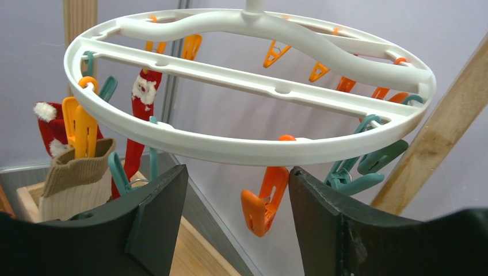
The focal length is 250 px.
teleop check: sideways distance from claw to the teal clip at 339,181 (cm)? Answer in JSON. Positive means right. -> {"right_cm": 6.8}
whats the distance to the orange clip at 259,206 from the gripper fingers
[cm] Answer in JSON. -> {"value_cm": 2.7}
